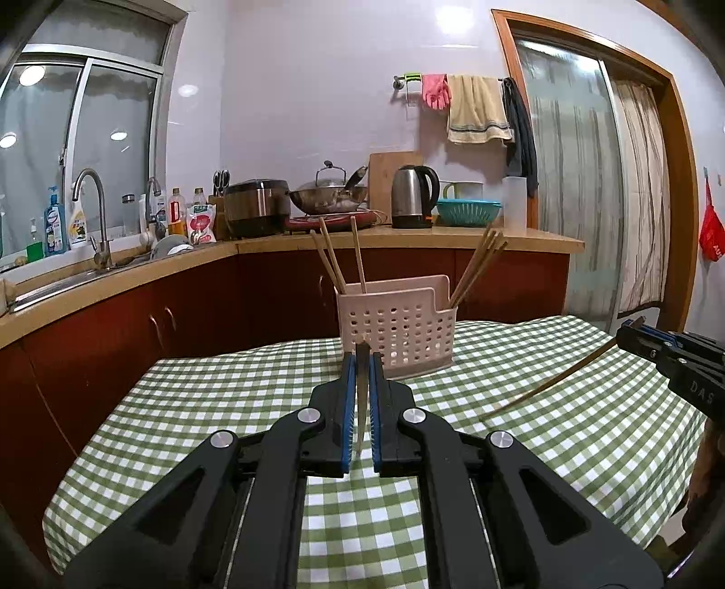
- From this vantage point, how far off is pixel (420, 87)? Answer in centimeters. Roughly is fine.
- 107 cm.
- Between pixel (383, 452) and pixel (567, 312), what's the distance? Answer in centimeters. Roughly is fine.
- 191 cm.
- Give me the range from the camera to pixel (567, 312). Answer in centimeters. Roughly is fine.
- 145 cm.
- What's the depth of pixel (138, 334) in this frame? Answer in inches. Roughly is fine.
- 20 in.
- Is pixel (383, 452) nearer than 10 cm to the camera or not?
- Yes.
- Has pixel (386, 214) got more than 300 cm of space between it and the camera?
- No.
